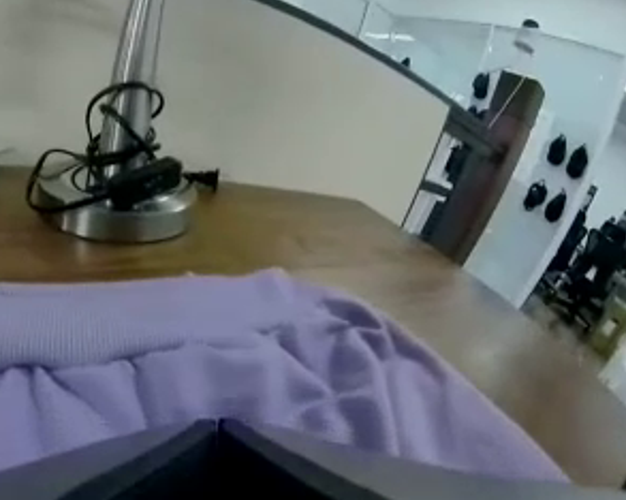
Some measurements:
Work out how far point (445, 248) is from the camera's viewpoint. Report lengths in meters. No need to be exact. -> approx. 1.27 m
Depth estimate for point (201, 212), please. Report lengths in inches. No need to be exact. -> approx. 13 in
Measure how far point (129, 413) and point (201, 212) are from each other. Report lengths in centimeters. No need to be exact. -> approx. 25 cm
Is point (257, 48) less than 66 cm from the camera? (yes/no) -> yes
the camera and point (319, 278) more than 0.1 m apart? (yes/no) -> yes
